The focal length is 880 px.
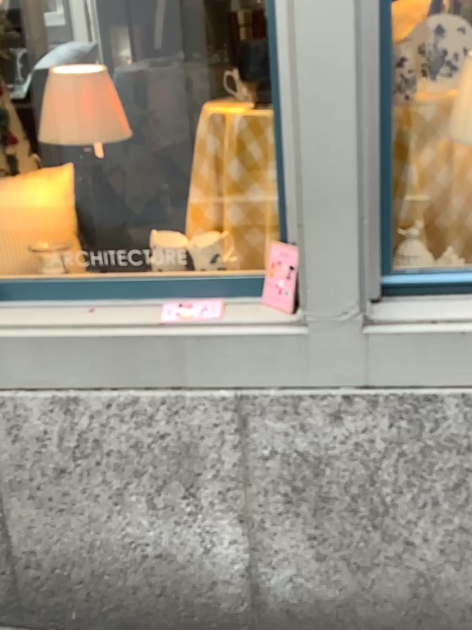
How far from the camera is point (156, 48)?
3477 mm

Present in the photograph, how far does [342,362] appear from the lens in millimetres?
1986

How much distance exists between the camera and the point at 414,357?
196 cm

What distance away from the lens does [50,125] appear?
2.10 metres

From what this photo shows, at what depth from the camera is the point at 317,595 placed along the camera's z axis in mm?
2167

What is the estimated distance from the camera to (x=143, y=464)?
2.14 metres

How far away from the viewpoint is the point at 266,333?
2.01 meters

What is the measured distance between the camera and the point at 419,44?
2450mm

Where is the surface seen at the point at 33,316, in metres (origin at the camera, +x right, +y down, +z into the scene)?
(-0.48, 0.00, 2.15)

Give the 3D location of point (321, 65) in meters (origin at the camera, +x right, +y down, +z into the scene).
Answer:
(0.17, -0.50, 1.82)

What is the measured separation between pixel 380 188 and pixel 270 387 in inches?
20.1

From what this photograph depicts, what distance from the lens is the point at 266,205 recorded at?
2.23 metres

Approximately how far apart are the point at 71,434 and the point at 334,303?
0.72m

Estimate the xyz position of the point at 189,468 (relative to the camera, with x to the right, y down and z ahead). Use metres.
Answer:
(-0.11, 0.37, 2.12)
